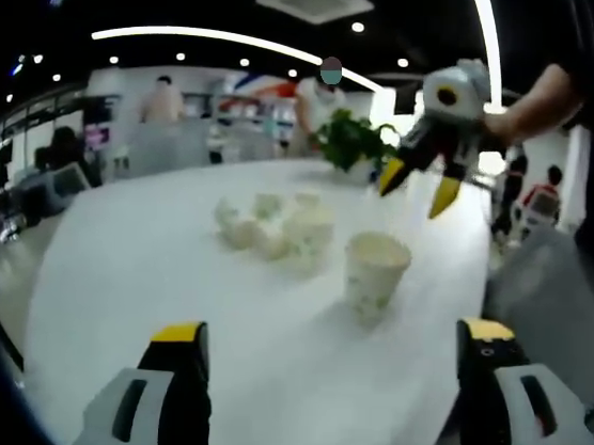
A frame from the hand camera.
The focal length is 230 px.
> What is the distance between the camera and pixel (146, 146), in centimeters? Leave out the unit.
86.9
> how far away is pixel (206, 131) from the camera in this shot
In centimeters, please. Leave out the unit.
106.5
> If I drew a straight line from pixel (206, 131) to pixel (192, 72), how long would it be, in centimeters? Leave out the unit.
433.1
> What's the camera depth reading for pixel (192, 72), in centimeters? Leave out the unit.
379.1
